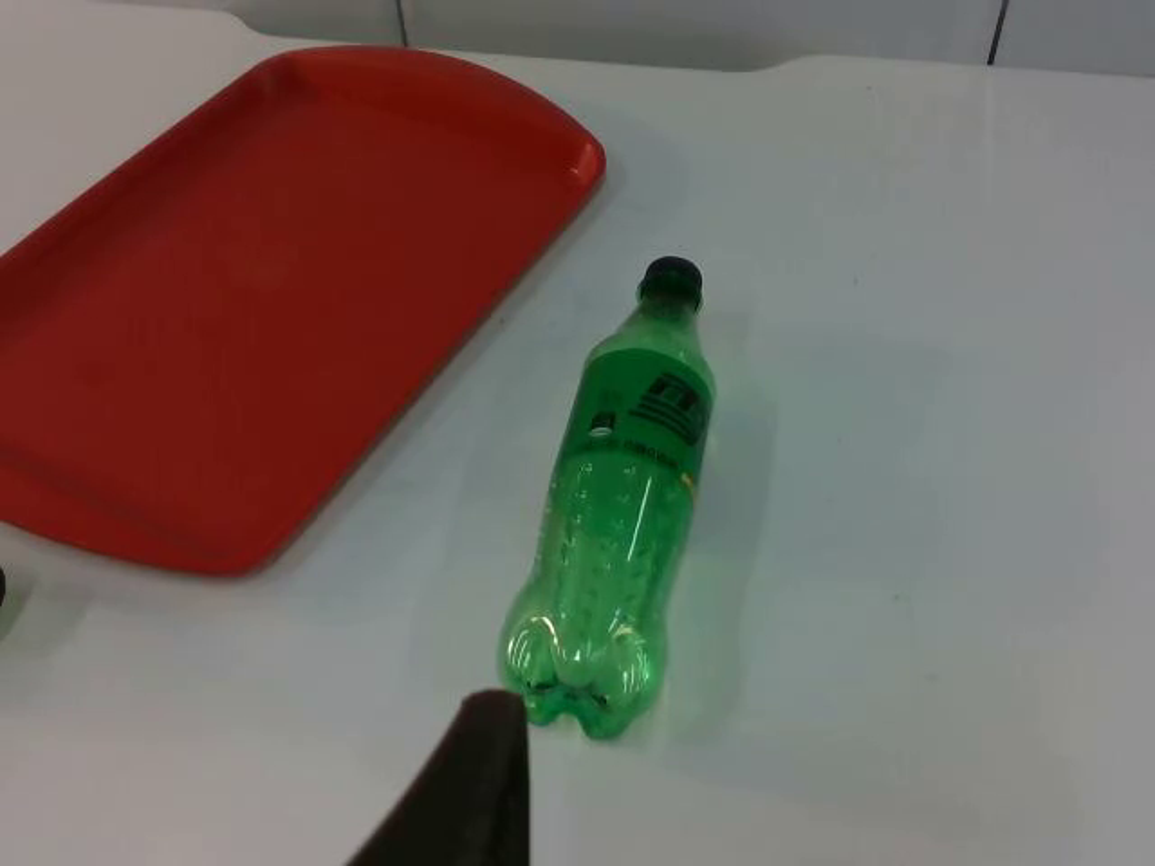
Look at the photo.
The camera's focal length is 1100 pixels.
Query: Could you estimate the x, y, z coordinates of the bottle relative to the camera? I'd like them in meters, and the axes are x right, y up, z backward.
Result: [0.003, -0.063, -0.401]
